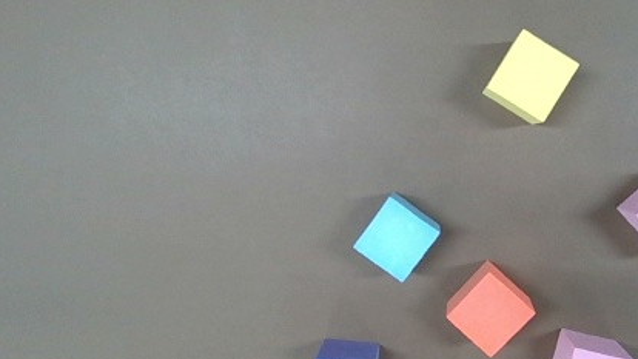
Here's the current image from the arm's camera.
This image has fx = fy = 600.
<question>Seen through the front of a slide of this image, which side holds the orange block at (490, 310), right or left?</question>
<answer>right</answer>
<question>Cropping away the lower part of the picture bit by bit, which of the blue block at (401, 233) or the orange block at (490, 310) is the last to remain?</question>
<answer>the blue block</answer>
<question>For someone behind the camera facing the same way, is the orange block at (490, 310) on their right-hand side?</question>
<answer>yes</answer>
